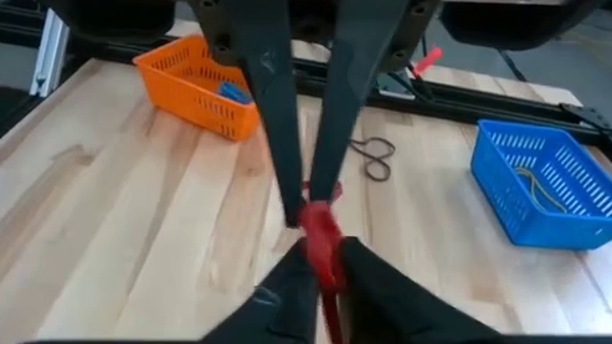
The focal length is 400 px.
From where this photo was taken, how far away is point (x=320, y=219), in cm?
Roughly 10.4cm
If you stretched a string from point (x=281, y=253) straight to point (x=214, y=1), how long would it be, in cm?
Roughly 25.1cm
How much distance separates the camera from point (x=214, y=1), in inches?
Roughly 4.7in
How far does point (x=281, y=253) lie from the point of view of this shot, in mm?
Roughly 341mm
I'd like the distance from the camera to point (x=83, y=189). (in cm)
Roughly 35.8cm
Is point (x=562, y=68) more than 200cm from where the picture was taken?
Yes
